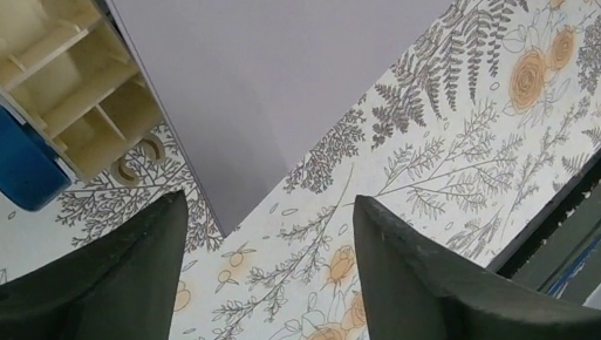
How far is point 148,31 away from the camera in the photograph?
11.5 centimetres

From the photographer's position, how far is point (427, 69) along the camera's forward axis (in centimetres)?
26.6

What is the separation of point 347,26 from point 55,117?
100 mm

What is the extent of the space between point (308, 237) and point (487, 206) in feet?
0.502

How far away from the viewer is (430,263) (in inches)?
3.73

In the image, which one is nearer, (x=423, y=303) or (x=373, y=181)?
(x=423, y=303)

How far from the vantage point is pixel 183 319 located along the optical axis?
0.718 ft

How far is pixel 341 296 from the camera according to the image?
0.278m

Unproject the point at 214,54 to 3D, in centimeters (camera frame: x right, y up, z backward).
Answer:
(-2.3, 3.1, -13.1)

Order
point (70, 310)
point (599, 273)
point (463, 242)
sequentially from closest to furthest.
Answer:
point (70, 310), point (463, 242), point (599, 273)

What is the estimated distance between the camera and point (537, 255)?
0.408m

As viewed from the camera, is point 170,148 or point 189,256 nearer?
point 170,148

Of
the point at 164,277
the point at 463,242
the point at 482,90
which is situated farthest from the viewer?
the point at 463,242

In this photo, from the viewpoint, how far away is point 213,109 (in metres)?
0.134

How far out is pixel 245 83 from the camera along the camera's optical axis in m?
0.141

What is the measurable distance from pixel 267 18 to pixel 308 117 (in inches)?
1.45

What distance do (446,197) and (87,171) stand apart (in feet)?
0.758

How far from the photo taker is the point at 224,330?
0.235 meters

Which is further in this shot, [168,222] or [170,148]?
[170,148]

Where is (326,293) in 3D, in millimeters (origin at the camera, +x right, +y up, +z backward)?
(13, -65, -271)

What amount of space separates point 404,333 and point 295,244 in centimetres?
15.8

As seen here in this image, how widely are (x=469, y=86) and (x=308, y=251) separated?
13.4 centimetres

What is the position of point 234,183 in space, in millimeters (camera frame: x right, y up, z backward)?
(-19, -4, -145)
